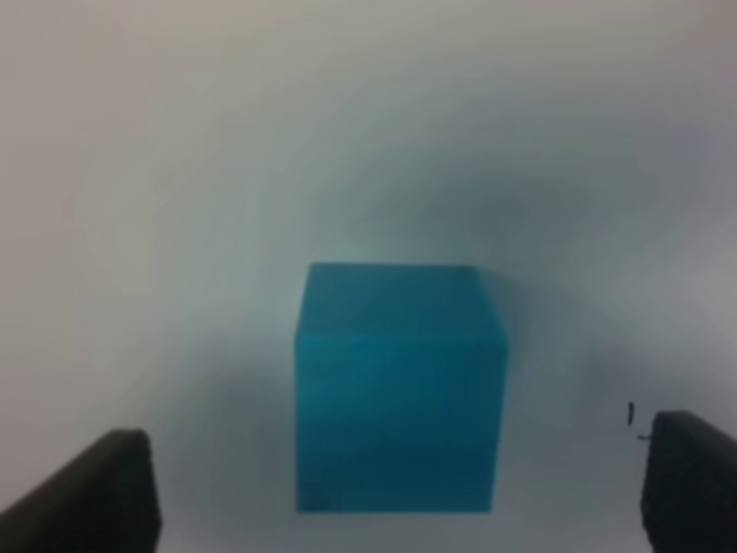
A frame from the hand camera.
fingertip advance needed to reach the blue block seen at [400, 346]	0.014 metres
